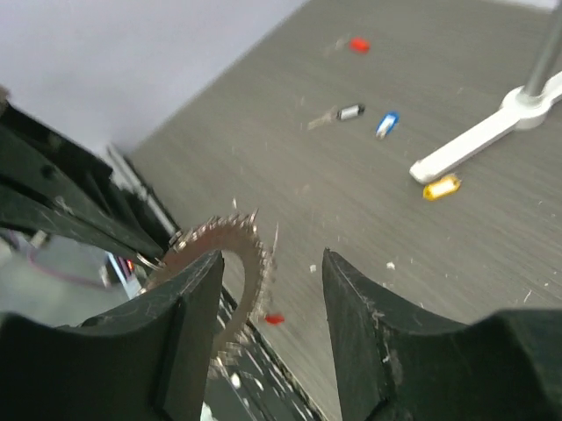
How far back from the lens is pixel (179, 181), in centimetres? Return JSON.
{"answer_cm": 66.8}

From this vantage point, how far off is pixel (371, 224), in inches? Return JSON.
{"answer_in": 19.4}

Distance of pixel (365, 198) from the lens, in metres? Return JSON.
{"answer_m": 0.515}

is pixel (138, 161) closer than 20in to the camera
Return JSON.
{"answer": false}

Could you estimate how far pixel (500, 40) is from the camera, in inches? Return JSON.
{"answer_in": 22.2}

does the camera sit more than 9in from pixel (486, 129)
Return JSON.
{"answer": true}

